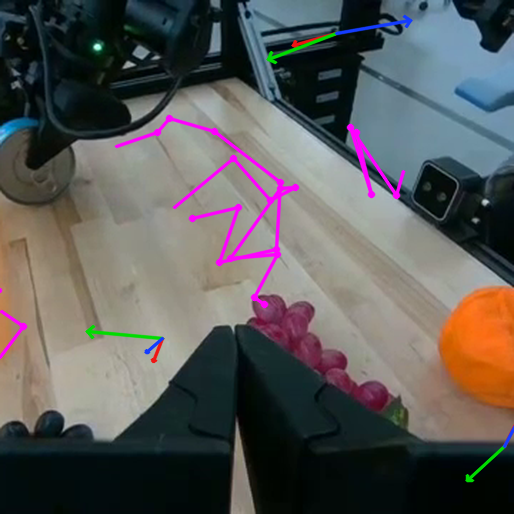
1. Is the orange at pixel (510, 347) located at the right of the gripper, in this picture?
Yes.
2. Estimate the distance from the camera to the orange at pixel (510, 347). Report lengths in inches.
The camera is 10.5 inches from the orange at pixel (510, 347).
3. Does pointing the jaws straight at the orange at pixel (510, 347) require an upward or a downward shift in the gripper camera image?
Direction: down.
